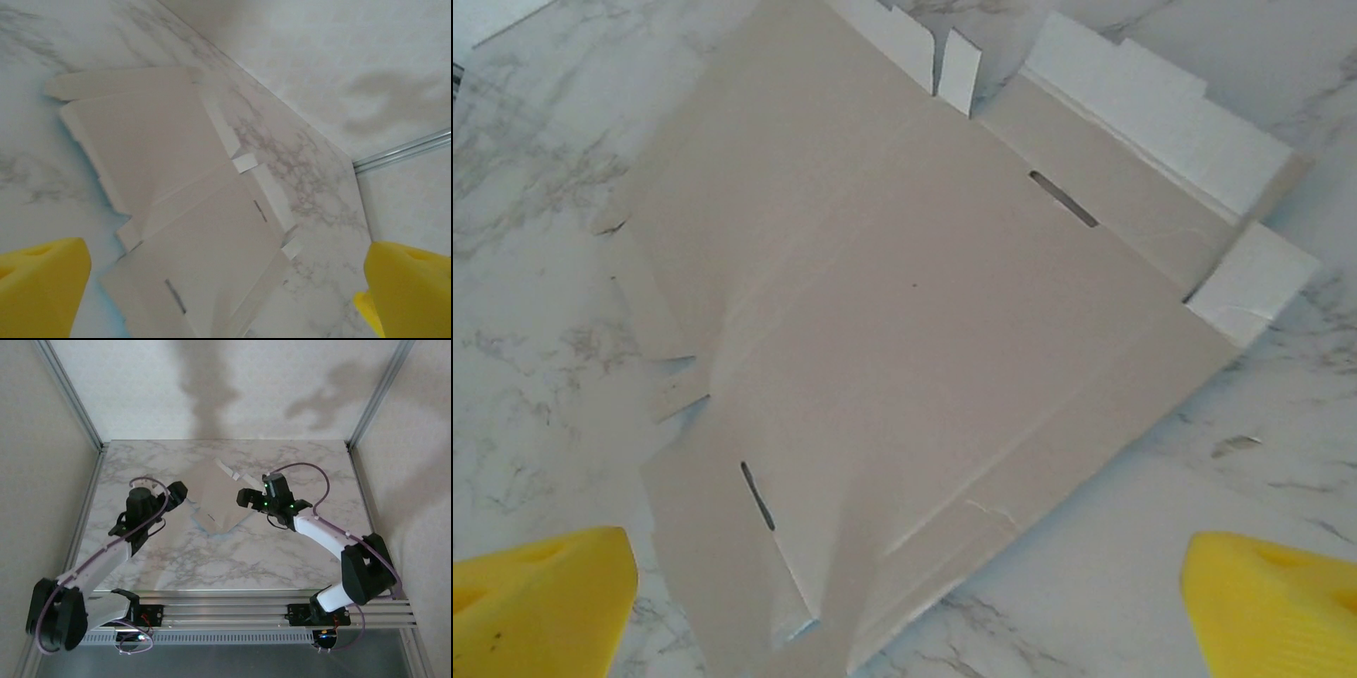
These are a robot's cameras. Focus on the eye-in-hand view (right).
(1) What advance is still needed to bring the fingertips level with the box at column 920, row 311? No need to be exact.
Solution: Around 16 centimetres.
